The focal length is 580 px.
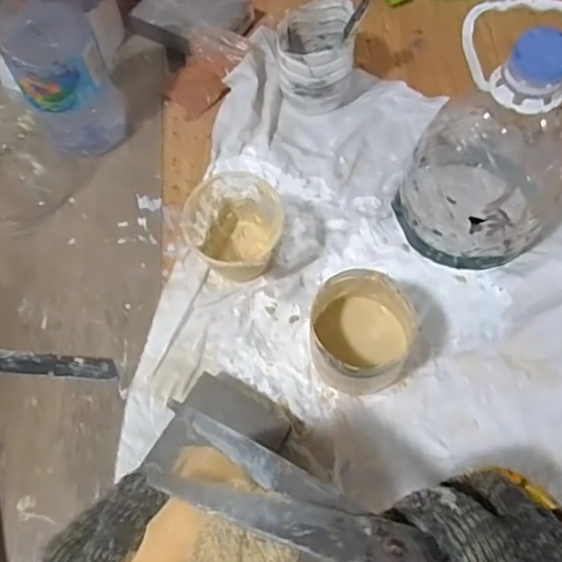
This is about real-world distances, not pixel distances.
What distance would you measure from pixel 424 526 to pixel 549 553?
4.8 cm

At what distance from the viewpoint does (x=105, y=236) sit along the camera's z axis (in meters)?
0.465

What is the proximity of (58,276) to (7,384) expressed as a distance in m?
0.090

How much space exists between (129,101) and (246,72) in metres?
0.113

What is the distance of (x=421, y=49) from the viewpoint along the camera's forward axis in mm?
533

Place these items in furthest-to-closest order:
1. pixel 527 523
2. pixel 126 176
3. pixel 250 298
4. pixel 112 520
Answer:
pixel 126 176, pixel 250 298, pixel 527 523, pixel 112 520

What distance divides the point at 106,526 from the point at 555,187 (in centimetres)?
31.7

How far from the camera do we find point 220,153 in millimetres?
485

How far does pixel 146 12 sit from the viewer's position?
0.534 meters

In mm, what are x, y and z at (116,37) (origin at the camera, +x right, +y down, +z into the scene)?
(-159, -236, 546)

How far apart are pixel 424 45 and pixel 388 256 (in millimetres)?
218

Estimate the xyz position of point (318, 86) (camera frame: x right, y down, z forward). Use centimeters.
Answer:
(3.0, -15.9, 47.3)

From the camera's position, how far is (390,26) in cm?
55.0

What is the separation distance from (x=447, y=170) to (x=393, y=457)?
0.189m

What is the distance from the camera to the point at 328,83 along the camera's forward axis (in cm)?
47.1

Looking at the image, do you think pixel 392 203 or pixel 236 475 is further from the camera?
pixel 392 203

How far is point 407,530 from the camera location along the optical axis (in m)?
0.266

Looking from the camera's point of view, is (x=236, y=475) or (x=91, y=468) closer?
(x=236, y=475)

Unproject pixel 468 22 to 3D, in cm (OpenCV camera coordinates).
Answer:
(11.1, -15.4, 35.0)

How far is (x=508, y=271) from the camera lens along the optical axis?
44.1cm

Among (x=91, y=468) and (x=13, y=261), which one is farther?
(x=13, y=261)

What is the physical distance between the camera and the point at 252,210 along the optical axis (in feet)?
1.390

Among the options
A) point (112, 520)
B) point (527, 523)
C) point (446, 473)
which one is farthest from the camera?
point (446, 473)
